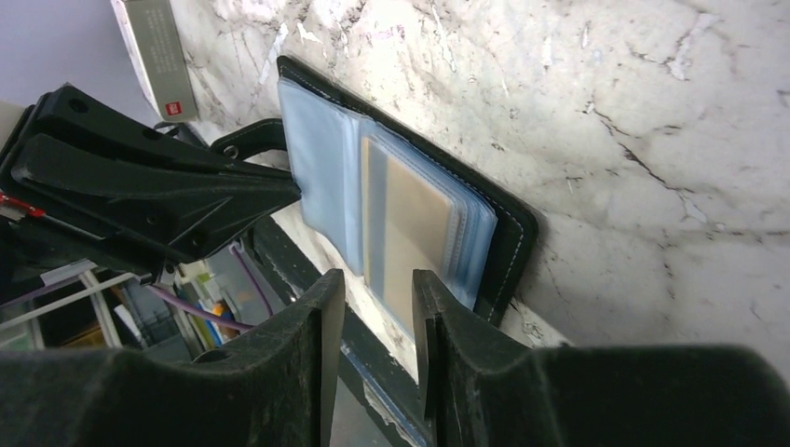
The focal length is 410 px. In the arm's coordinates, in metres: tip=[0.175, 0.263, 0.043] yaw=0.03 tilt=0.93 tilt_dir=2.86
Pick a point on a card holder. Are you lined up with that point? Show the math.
Card holder: pixel (514, 237)
Going straight down, the gripper lands at: (420, 254)
Gap right in the image ≈ 0.036 m
Gap up in the image ≈ 0.027 m
Image right, in the arm's axes = (cos(yaw), sin(yaw)) = (cos(0.03), sin(0.03)) = (1.000, 0.030)
Image up, in the arm's axes = (-sin(yaw), cos(yaw)) = (-0.030, 1.000)
Move = gap right × image right + gap up × image up = 0.036 × (1.000, 0.030) + 0.027 × (-0.030, 1.000) = (0.035, 0.028) m
New position = tip + move = (0.175, 0.263) + (0.035, 0.028) = (0.210, 0.291) m
Length of the move = √(0.035² + 0.028²) = 0.045 m
Lined up (within 0.02 m)? 0.045 ≥ 0.02, so no
